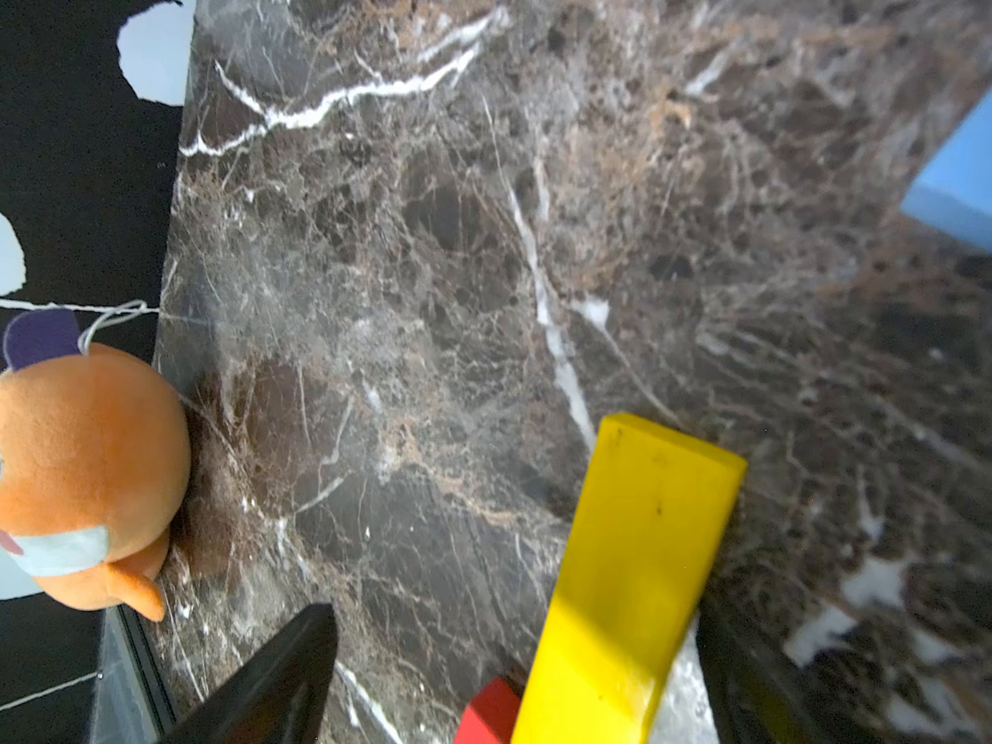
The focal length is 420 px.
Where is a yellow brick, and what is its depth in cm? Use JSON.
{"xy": [631, 566], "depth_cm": 9.2}
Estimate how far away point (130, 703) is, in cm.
37.1
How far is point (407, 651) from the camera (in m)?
0.159
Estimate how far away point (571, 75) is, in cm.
11.7
